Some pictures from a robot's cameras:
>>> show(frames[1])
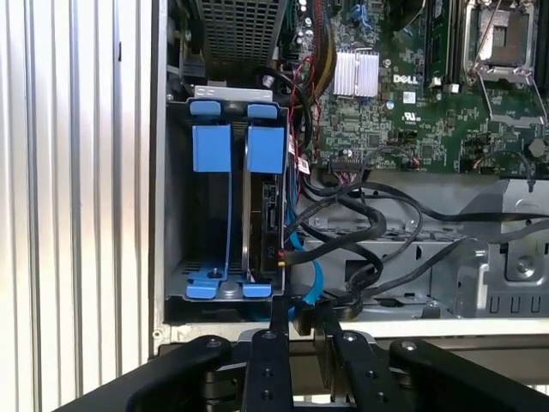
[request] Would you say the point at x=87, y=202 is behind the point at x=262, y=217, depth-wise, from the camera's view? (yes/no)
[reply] Yes
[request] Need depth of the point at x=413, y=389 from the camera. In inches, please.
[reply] That's 3.8 in.
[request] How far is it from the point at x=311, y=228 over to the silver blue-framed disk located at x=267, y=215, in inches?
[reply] Around 2.5 in.
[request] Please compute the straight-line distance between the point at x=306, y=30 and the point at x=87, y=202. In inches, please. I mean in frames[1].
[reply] 10.6 in or so.
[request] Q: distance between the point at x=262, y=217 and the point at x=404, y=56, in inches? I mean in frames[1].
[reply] It's about 9.9 in.
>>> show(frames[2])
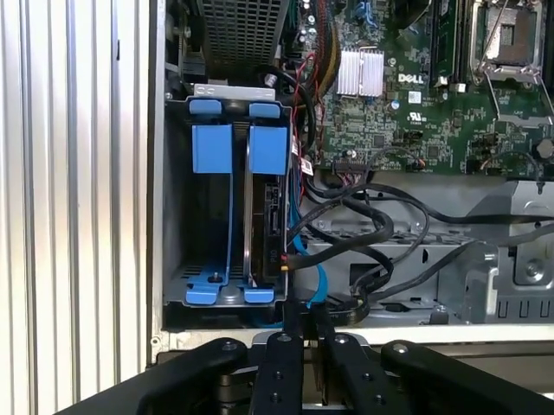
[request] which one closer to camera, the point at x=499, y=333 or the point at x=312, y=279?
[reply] The point at x=499, y=333 is the nearer one.
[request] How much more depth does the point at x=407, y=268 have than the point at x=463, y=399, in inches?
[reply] by 7.3 in
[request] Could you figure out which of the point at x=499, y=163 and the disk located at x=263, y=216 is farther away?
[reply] Looks like the point at x=499, y=163.
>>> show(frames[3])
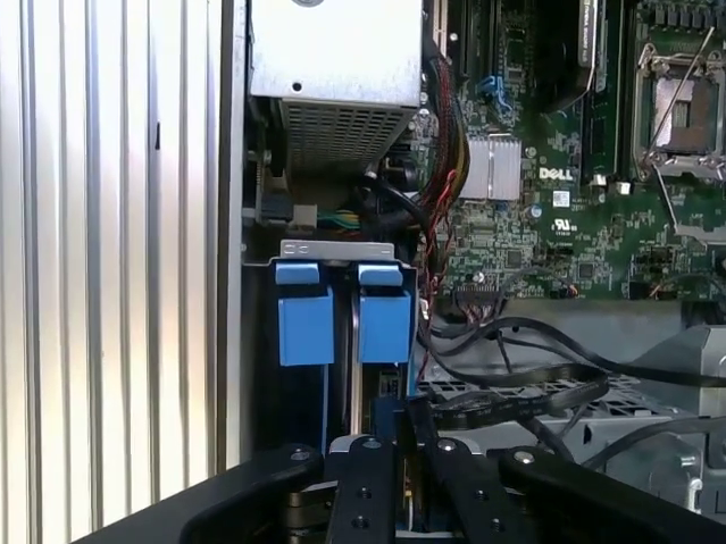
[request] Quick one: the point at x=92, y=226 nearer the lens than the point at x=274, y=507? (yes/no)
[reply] No
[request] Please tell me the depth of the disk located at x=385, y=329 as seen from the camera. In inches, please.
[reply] Roughly 6.9 in from the viewpoint.
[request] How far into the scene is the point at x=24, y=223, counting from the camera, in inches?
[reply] Its depth is about 11.5 in.
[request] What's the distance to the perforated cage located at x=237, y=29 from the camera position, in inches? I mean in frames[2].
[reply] I'd estimate 8.8 in.
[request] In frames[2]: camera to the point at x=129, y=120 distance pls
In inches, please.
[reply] The camera is 12.8 in from the point at x=129, y=120.
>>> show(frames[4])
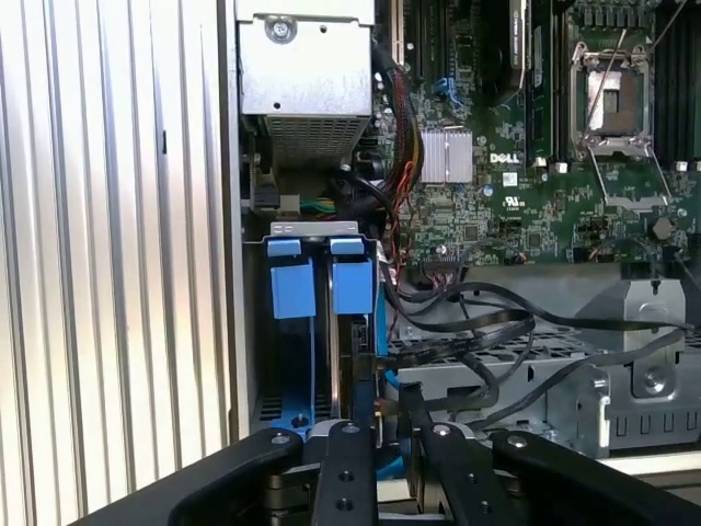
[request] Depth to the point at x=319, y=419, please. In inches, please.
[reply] 9.8 in from the camera.
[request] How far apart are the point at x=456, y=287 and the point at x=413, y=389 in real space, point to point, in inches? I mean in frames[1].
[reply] Around 6.5 in.
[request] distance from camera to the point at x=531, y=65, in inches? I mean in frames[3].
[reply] Roughly 12.7 in.
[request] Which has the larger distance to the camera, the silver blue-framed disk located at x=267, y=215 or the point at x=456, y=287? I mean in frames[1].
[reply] It would be the point at x=456, y=287.
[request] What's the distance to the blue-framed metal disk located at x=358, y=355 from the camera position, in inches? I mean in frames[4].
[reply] Roughly 9.0 in.
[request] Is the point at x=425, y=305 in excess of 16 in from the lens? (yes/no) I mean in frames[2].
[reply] No
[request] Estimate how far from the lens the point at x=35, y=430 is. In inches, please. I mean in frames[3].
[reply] Its depth is about 11.6 in.
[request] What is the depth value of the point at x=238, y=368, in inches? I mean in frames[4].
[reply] The point at x=238, y=368 sits about 8.1 in away.
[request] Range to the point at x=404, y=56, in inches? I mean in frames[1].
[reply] Somewhere near 13.4 in.
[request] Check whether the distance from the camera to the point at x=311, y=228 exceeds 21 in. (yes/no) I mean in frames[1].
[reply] No
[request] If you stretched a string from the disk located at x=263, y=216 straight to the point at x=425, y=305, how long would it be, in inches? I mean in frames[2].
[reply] Around 6.0 in, point to point.
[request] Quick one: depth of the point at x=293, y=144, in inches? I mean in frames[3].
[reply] I'd estimate 8.8 in.
